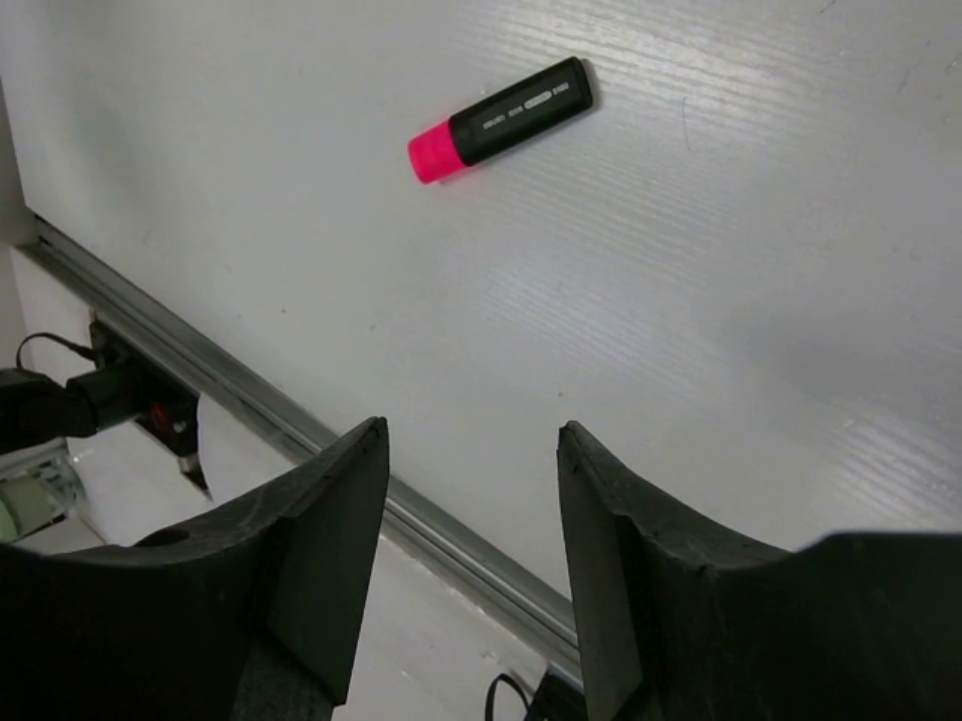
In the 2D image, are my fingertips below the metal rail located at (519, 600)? No.
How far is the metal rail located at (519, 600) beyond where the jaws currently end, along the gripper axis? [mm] Approx. 54 mm.
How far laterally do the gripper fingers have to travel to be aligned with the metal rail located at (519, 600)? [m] 0.023 m right.
